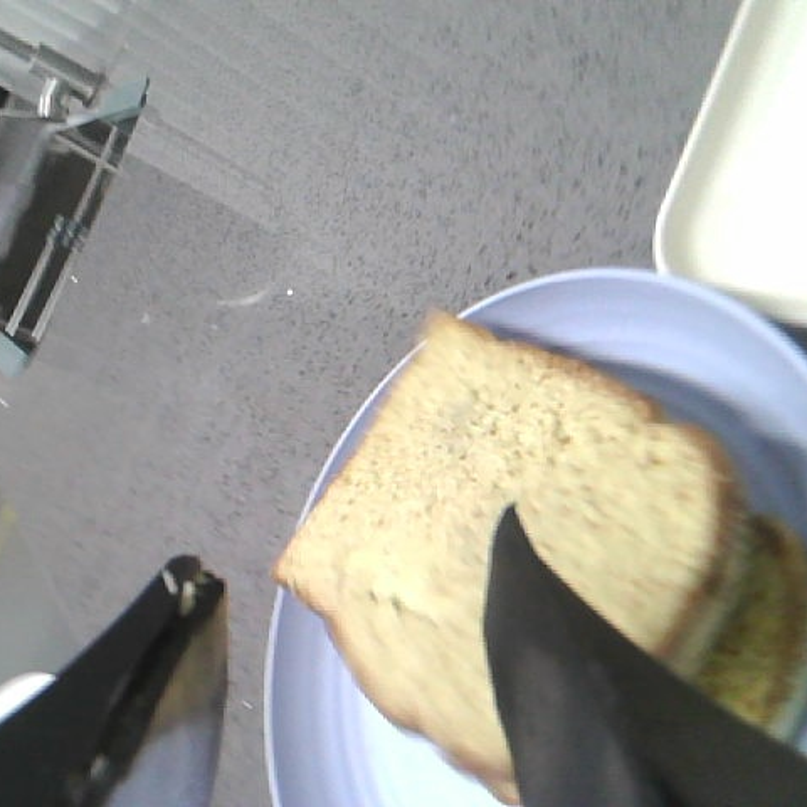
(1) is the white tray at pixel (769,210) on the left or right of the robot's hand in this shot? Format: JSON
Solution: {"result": "right"}
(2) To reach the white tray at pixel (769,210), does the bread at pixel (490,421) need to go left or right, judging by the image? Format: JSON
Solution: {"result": "right"}
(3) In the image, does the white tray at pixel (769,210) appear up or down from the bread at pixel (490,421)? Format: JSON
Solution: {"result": "up"}
